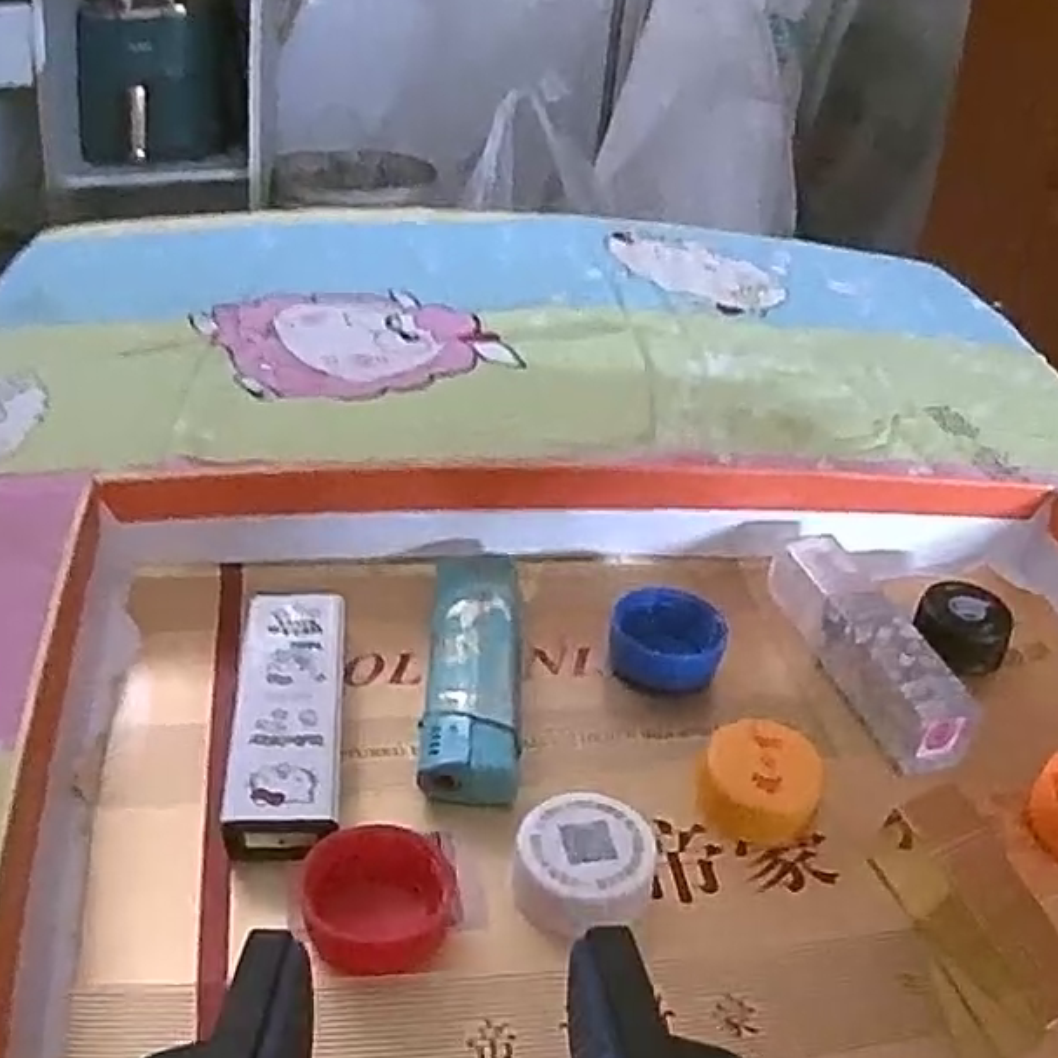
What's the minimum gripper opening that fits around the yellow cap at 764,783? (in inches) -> 1.1 in
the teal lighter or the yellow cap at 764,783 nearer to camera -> The yellow cap
